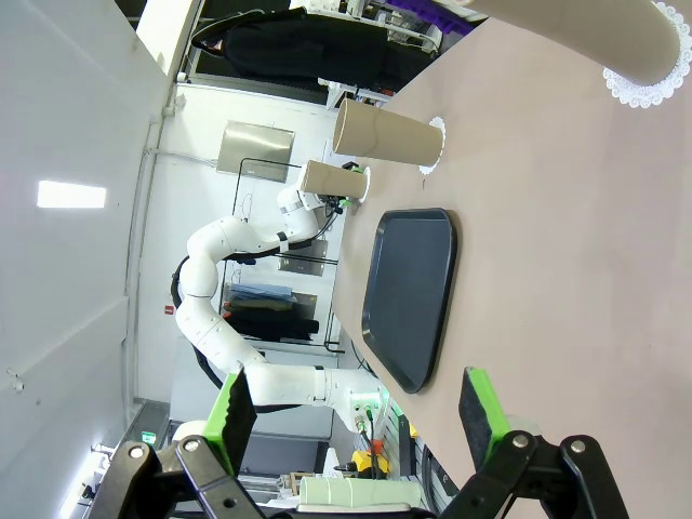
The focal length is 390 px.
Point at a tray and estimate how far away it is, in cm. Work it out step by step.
Position in the image: (411, 291)
Edges: (394, 379), (423, 208)
Apparent size = sqrt((423 - 394)**2 + (379 - 208)**2) = 173 px
Actual size ~ 26.4 cm
Distance = focal length * actual size / apparent size = 390 * 26.4 / 173 = 59.5 cm
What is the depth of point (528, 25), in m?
0.186
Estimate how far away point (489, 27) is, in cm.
44.1
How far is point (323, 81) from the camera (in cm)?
333.7
